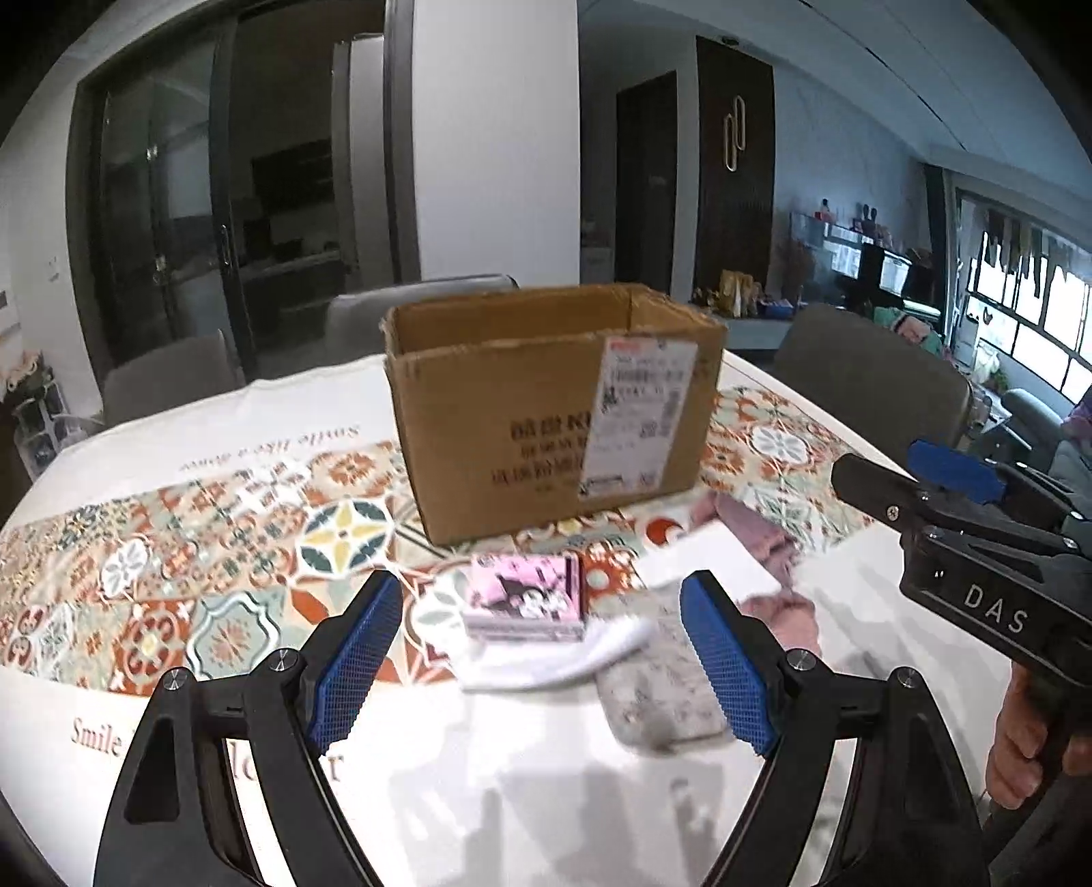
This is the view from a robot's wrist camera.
<question>Give the position of the small pink packet in the camera frame (x right, y down, z forward), in mm.</question>
<answer>(-12, 77, 238)</answer>
